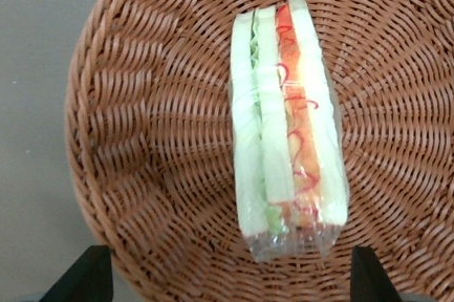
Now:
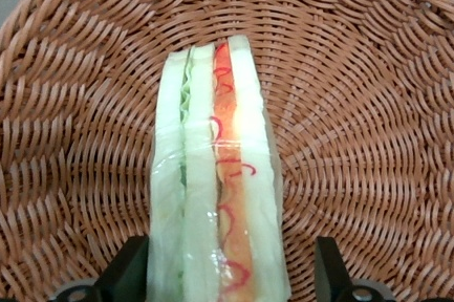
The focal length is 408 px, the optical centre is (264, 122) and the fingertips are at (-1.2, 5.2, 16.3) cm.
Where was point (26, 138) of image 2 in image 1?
[118, 87]
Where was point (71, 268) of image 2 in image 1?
[152, 200]
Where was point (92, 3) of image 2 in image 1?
out of view
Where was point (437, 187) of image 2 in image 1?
out of view
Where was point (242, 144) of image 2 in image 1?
[306, 84]
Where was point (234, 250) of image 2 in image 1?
[304, 163]
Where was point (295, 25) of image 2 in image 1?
out of view
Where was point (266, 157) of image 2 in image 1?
[327, 95]
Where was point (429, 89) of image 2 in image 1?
out of view
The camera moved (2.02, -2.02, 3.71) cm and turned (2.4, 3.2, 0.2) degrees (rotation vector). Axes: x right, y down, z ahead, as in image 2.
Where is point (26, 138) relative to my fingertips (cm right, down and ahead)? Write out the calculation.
Match in image 1: (118, 87)
Lens distortion: small
Corrected for the turn = (118, 87) rotated by (-2.4, -3.2, -0.2) degrees = (92, 104)
Parallax in x = 92 - 26 = 66 px
Pixels from centre = 92 - 264 = -172 px
Depth = (focal length * move right - pixels from centre * move ahead) / parallax = (408 * 2.02 - (-172) * 3.71) / 66 = (824.16 - (-638.12)) / 66 = 1462.28 / 66 = 22.2 cm
Right of the camera = (x - centre x) * depth / focal length = (26 - 264) * 22.2 / 408 = -12.9 cm
Down from the camera = (y - centre y) * depth / focal length = (138 - 122) * 22.2 / 408 = 0.9 cm
From the fingertips = (right, down, depth) - fingertips = (-12.9, 0.9, 22.2) - (-1.2, 5.2, 16.3) = (-11.7, -4.3, 5.9) cm
Would the fingertips close on that exact spot? no
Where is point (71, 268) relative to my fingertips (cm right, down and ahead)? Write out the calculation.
Match in image 1: (152, 200)
Lens distortion: small
Corrected for the turn = (152, 200) rotated by (-2.4, -3.2, -0.2) degrees = (126, 220)
Parallax in x = 126 - 71 = 55 px
Pixels from centre = 126 - 264 = -138 px
Depth = (focal length * move right - pixels from centre * move ahead) / parallax = (408 * 2.02 - (-138) * 3.71) / 55 = (824.16 - (-511.98)) / 55 = 1336.14 / 55 = 24.3 cm
Right of the camera ~ -11.7 cm
Down from the camera ~ 8.8 cm
From the fingertips = (right, down, depth) - fingertips = (-11.7, 8.8, 24.3) - (-1.2, 5.2, 16.3) = (-10.5, 3.6, 8.0) cm
Would the fingertips close on that exact spot? no
